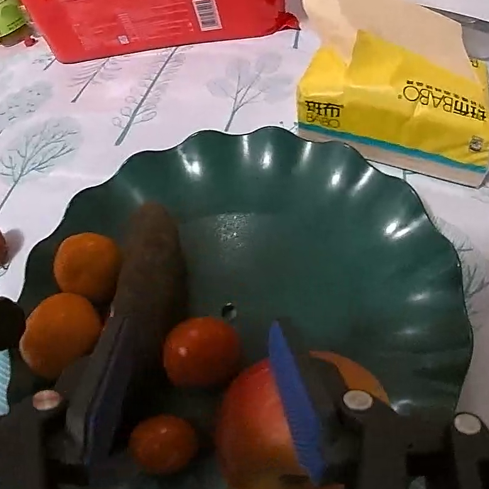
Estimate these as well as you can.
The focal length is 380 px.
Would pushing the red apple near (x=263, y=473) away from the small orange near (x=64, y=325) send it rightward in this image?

yes

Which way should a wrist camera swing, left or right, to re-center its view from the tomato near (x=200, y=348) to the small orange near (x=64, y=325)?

left

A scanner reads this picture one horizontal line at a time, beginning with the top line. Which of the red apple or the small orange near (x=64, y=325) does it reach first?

the small orange

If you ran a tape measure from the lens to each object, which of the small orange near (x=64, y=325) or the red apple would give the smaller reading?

the red apple

